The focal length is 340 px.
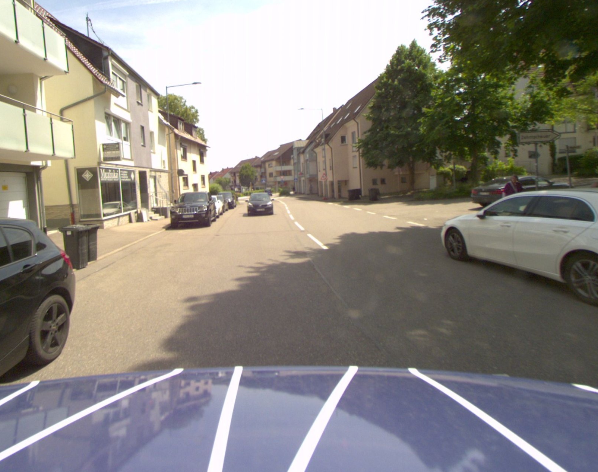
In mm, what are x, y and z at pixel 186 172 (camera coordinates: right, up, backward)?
(-10767, 5996, -30373)

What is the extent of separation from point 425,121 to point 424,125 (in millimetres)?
325

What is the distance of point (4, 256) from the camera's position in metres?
2.61

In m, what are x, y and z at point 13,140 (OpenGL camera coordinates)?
(-6.93, 2.28, -6.97)

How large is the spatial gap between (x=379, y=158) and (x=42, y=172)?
88.5 feet

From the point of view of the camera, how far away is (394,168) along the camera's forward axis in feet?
108

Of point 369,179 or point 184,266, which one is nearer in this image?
point 184,266

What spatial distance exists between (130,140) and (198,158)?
60.2 ft

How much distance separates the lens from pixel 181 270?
7.31 meters

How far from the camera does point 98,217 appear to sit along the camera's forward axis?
14.9m

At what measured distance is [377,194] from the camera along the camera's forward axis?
3073 centimetres

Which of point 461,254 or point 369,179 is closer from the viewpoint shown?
point 461,254

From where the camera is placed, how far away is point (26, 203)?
1011 cm

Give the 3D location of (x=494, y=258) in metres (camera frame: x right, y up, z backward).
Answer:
(3.17, -0.32, -6.43)

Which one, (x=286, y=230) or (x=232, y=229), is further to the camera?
(x=232, y=229)

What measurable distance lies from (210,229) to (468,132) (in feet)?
66.4

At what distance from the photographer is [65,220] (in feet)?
43.0

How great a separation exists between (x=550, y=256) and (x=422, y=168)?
33.1 metres

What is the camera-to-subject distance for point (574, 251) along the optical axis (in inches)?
196

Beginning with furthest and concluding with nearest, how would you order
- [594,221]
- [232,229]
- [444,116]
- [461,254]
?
[444,116]
[232,229]
[461,254]
[594,221]

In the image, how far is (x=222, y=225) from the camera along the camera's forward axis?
17.4 meters

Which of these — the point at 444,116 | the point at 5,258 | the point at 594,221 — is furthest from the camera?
the point at 444,116

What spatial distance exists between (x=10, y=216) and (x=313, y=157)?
5161cm
